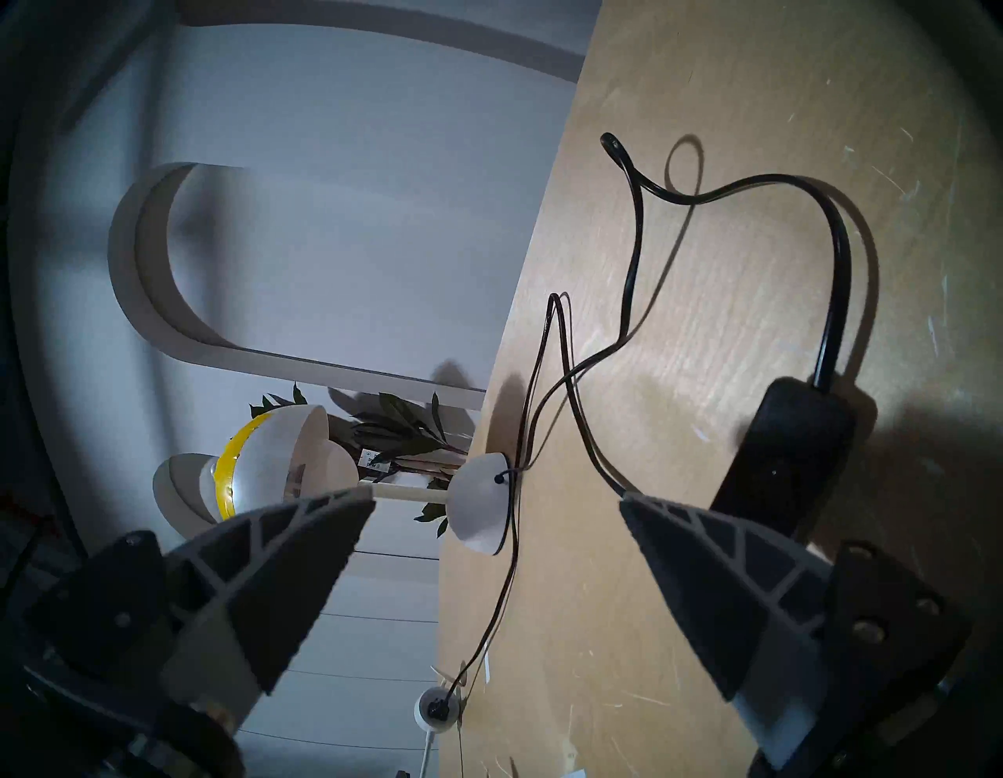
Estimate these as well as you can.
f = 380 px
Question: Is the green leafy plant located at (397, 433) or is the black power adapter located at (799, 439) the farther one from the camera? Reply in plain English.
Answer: That would be the green leafy plant.

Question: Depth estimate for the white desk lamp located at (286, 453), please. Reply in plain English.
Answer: That's 34.0 centimeters.

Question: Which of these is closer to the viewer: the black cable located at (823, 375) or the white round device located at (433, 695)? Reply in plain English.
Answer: Closer: the black cable

